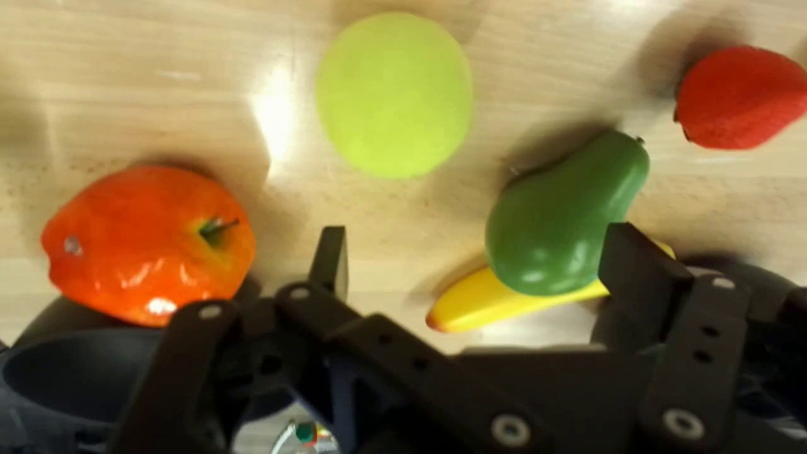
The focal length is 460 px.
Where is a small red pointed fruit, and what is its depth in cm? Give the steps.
Location: (737, 100)
Opposite edges: (740, 45), (740, 149)
Apparent size = 149 - 45 = 104 px
Real size ~ 4.2 cm
Distance from the camera = focal length * real size / apparent size = 460 * 4.2 / 104 = 18.6 cm
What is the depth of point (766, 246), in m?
0.323
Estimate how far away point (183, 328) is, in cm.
9.8
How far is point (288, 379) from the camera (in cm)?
10.5
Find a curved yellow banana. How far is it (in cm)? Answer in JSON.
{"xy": [504, 307], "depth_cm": 29.1}
